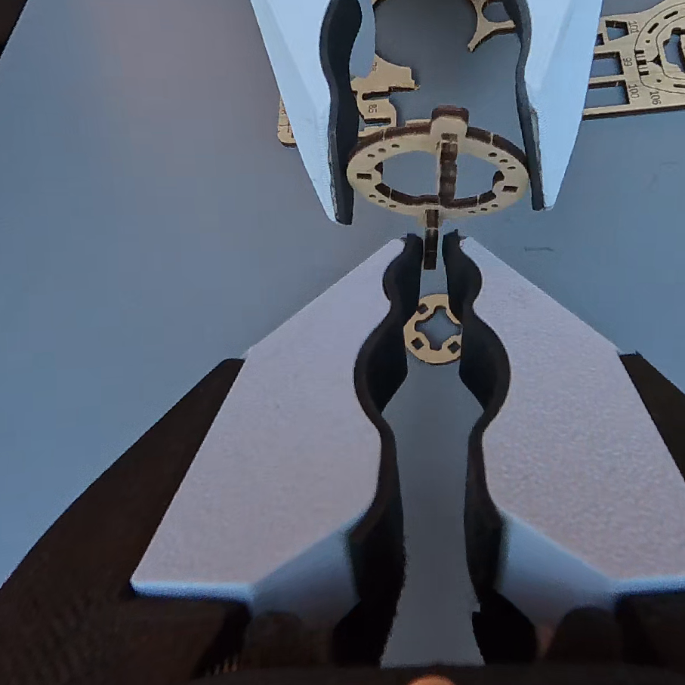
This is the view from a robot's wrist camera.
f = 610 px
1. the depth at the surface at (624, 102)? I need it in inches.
7.4 in
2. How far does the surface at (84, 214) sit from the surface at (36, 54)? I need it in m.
0.081 m
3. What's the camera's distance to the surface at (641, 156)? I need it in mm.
182 mm
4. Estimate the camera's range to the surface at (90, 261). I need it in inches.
8.6 in
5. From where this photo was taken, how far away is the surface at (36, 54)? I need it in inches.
10.0 in
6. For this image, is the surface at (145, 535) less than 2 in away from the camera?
nope
